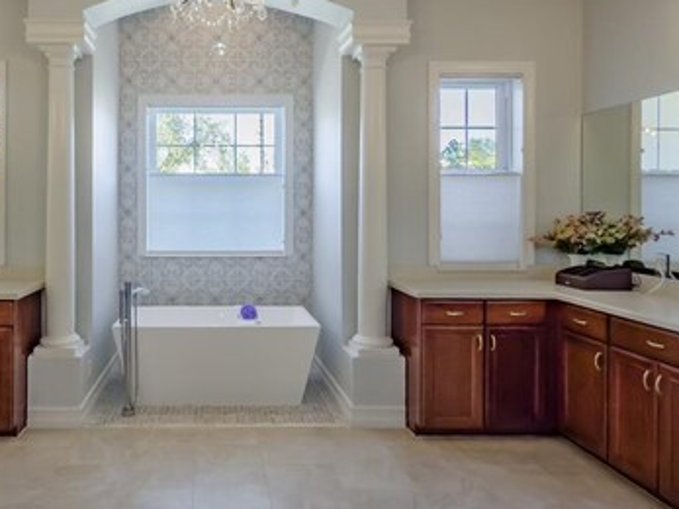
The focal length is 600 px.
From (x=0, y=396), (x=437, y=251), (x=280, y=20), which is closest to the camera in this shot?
(x=0, y=396)

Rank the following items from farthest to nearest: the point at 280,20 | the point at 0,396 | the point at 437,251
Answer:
the point at 280,20 > the point at 437,251 > the point at 0,396

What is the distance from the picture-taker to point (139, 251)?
16.6 feet

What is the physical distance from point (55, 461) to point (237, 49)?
3.49 m

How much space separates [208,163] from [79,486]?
2.99m

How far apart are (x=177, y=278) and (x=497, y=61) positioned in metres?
3.09

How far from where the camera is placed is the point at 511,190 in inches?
172

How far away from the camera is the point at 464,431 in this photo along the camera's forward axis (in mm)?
3877

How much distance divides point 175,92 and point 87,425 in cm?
279

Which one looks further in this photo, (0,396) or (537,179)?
(537,179)

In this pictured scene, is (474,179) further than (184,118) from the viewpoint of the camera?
No

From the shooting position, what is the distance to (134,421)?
12.4 feet

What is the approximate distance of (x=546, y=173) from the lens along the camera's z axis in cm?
438

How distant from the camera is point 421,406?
383cm

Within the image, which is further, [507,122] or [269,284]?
[269,284]

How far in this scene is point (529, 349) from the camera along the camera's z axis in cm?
387

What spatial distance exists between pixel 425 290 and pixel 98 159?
246 cm

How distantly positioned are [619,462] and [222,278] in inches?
124

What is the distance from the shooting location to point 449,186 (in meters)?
4.28

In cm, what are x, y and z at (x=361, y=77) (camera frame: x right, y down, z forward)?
(13, -120, 401)

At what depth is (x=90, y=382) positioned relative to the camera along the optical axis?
13.2 ft

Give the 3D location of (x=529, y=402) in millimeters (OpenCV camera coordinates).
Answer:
(1112, 876, 3903)

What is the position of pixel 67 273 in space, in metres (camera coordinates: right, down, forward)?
(-1.76, 0.12, 3.68)
